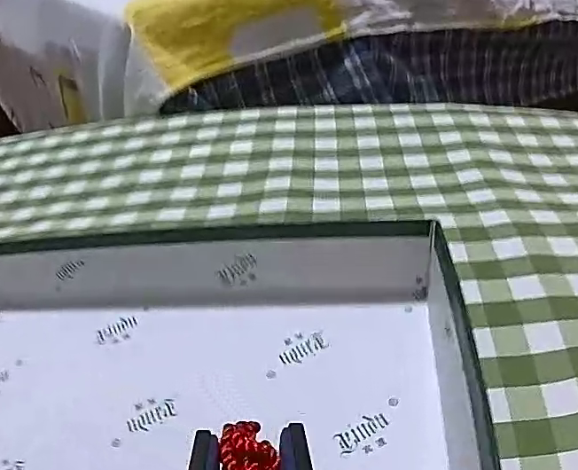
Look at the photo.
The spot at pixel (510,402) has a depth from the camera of 0.171 metres.
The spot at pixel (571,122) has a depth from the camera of 0.378 metres.
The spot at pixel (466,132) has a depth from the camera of 0.366 metres.
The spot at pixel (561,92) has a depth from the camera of 0.865 metres.
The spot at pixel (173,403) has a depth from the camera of 0.181 metres.
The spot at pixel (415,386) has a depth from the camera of 0.177 metres.
